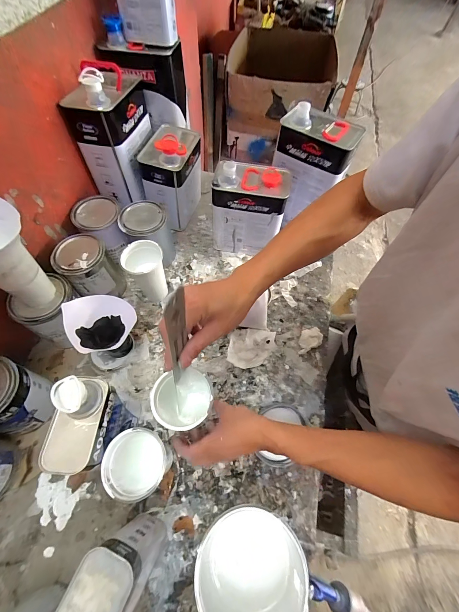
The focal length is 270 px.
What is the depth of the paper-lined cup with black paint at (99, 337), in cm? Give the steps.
Opposite edges: (62, 319), (137, 319)
True size ≈ 14.9 cm
Apparent size = 137 − 62 = 75 px
Distance = focal length × true size / apparent size = 270 × 14.9 / 75 = 53.6 cm
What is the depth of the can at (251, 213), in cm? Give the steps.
Opposite edges: (250, 164), (250, 255)
True size ≈ 22.5 cm
Apparent size = 255 − 164 = 91 px
Distance = focal length × true size / apparent size = 270 × 22.5 / 91 = 66.8 cm
